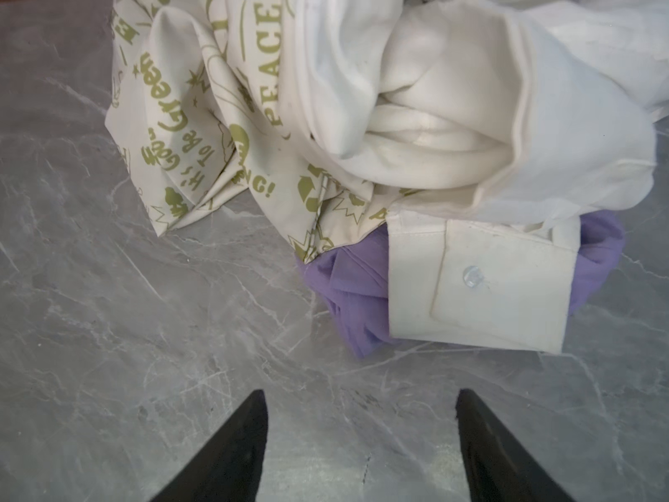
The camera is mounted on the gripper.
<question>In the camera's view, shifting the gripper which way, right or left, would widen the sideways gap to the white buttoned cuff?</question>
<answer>left</answer>
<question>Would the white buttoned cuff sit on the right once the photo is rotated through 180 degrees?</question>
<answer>no</answer>
